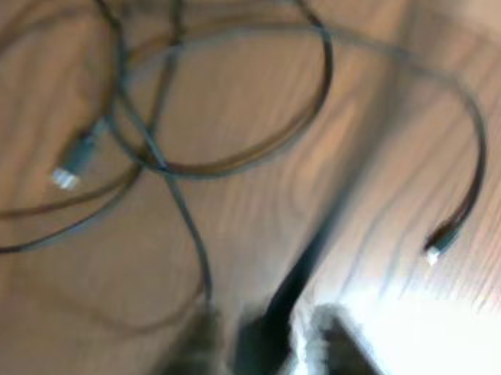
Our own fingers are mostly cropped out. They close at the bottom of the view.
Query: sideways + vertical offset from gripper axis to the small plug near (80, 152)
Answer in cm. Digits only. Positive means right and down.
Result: [-13.0, 4.6]
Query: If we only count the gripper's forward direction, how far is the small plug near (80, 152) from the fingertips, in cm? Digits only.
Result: 24.7
